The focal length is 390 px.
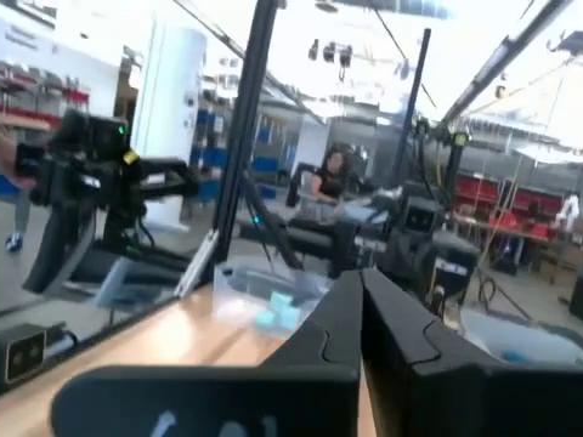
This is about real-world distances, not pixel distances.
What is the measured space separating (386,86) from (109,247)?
171.34 inches

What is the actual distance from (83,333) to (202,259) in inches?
10.51

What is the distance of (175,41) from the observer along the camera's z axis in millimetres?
4225

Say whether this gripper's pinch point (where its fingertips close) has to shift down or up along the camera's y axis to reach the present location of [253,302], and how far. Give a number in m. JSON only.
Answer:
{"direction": "down", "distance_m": 0.117}

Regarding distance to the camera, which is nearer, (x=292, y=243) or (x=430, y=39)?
(x=430, y=39)

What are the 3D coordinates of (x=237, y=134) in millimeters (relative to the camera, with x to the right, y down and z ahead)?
(-104, -165, 778)

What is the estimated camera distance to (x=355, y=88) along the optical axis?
15.515ft

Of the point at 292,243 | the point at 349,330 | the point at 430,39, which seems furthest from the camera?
the point at 292,243

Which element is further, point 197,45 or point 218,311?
point 197,45

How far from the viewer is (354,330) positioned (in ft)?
0.228

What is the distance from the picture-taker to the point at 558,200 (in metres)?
4.465

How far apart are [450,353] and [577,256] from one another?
5.534 m

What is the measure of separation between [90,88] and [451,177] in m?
4.600

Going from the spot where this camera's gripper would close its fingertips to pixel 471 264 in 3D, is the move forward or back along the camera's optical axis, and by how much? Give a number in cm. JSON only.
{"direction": "forward", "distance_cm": 46.5}

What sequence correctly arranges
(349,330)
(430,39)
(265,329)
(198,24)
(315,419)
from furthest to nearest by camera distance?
(198,24) → (430,39) → (265,329) → (349,330) → (315,419)

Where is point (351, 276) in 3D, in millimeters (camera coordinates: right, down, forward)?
(16, 15, 100)

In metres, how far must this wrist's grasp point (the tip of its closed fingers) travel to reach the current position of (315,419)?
0.074

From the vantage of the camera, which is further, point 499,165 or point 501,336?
point 499,165

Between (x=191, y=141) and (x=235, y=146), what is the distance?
4.003 m

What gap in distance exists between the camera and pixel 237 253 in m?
0.802

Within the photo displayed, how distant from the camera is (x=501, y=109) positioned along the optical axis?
4.528 meters

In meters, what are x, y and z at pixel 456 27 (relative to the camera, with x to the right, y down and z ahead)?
(1.466, -1.705, 3.399)

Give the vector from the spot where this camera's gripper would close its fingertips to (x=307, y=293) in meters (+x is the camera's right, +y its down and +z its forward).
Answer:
(0.014, 0.124, 0.647)

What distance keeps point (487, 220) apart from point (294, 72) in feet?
9.924

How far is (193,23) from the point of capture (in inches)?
168.43

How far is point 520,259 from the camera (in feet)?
15.239

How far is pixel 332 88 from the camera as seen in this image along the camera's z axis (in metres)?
4.806
